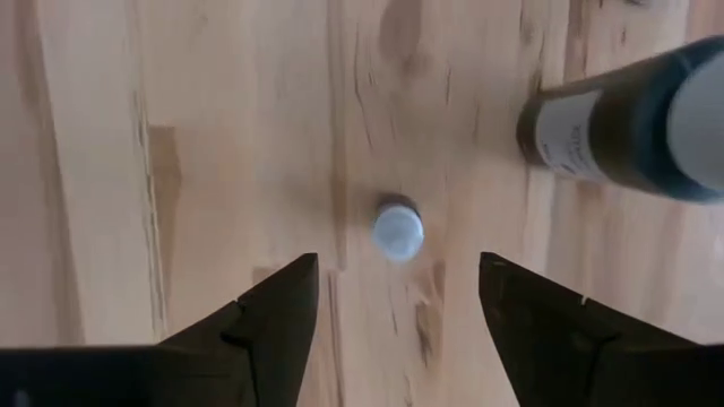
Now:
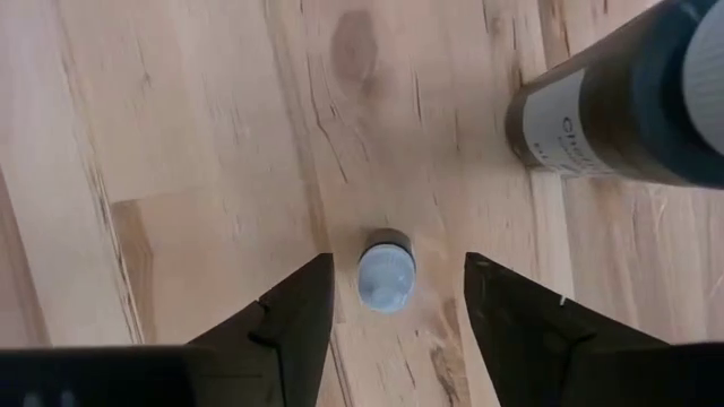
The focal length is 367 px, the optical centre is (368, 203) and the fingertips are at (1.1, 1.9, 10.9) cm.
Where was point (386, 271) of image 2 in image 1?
[404, 227]
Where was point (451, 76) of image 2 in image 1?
[481, 70]
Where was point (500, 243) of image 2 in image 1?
[493, 223]
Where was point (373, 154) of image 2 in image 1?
[399, 126]
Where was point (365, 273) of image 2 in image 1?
[385, 225]
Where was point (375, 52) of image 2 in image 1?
[418, 36]
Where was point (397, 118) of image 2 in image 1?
[427, 98]
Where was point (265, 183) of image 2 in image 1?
[297, 135]
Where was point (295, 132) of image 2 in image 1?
[333, 93]
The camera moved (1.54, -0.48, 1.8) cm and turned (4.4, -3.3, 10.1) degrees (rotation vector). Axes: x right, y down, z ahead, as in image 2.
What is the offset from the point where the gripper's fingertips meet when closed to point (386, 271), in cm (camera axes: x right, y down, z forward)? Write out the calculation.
In image 1: (404, 227)
Lens distortion: small
Without the rotation = (404, 227) rotated by (-4.4, 3.3, -10.1) degrees = (432, 247)
Disparity in x = 432 − 386 = 46 px
Pixels from centre = 432 − 368 = 64 px
Depth = (focal length × move right − pixels from centre × move ahead) ÷ disparity = (367 × 1.54 − 64 × 1.8) ÷ 46 = (565.18 − 115.2) ÷ 46 = 449.98 ÷ 46 = 9.8 cm
Right of the camera = (x − centre x) × depth ÷ focal length = (386 − 368) × 9.8 ÷ 367 = 0.5 cm
Down from the camera = (y − centre y) × depth ÷ focal length = (271 − 203) × 9.8 ÷ 367 = 1.8 cm
From the fingertips = (right, down, depth) − fingertips = (0.5, 1.8, 9.8) − (1.1, 1.9, 10.9) = (-0.6, -0.1, -1.1) cm
If I closed now, would that point be between the fingertips? yes
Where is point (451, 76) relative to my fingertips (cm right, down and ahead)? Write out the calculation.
In image 1: (481, 70)
Lens distortion: small
Without the rotation = (481, 70) rotated by (-4.4, 3.3, -10.1) degrees = (479, 80)
Disparity in x = 479 − 451 = 28 px
Pixels from centre = 479 − 368 = 111 px
Depth = (focal length × move right − pixels from centre × move ahead) ÷ disparity = (367 × 1.54 − 111 × 1.8) ÷ 28 = (565.18 − 199.8) ÷ 28 = 365.38 ÷ 28 = 13.0 cm
Right of the camera = (x − centre x) × depth ÷ focal length = (451 − 368) × 13.0 ÷ 367 = 2.9 cm
Down from the camera = (y − centre y) × depth ÷ focal length = (76 − 203) × 13.0 ÷ 367 = -4.5 cm
From the fingertips = (right, down, depth) − fingertips = (2.9, -4.5, 13.0) − (1.1, 1.9, 10.9) = (1.8, -6.4, 2.1) cm
If I closed now, would that point be between the fingertips? no
